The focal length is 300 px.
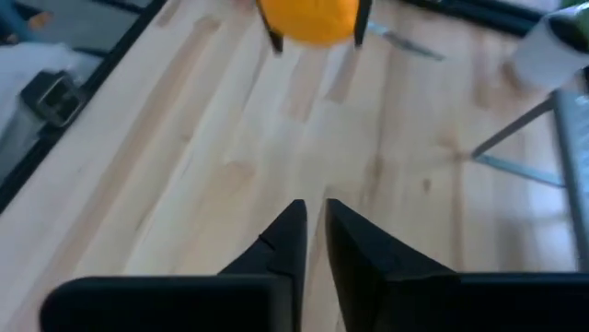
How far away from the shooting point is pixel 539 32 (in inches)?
17.62

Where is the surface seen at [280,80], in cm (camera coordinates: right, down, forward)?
(-1.8, -12.0, 43.2)

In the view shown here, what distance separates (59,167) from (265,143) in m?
0.234

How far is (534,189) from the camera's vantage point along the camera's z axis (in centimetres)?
40.6

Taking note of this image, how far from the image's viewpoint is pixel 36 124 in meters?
0.343

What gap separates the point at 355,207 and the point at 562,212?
287 millimetres

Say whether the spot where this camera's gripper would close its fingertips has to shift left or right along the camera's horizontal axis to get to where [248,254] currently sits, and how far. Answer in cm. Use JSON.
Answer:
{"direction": "left", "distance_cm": 2.0}

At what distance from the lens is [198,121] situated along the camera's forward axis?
38.4cm

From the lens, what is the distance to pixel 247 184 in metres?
0.353

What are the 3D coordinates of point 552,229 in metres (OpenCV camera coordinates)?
(0.335, 0.083, 0.382)

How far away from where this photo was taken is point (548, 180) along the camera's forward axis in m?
0.415

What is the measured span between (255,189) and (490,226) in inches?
11.68

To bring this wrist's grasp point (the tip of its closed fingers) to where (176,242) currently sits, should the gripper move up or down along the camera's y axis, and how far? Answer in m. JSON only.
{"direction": "down", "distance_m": 0.063}

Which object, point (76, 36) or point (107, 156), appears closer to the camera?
point (107, 156)

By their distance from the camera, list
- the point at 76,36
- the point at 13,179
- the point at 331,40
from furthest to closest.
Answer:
the point at 76,36 → the point at 13,179 → the point at 331,40

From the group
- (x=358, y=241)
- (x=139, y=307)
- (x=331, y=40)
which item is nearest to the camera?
(x=139, y=307)

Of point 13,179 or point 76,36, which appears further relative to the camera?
point 76,36

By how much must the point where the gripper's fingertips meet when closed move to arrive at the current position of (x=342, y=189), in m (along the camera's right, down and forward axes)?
(0.051, 0.012, 0.259)

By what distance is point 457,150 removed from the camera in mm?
418

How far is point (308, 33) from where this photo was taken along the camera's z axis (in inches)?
6.29

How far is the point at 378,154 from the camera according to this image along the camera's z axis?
0.398 meters

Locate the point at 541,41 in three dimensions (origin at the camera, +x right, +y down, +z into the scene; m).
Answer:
(0.374, -0.185, 0.446)

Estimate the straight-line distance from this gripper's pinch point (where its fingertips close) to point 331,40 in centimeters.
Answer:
10.7

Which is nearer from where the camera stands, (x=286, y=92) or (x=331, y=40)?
(x=331, y=40)

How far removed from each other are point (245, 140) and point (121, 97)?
0.562ft

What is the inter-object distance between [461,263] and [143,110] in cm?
42.9

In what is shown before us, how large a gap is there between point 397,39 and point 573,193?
1.165ft
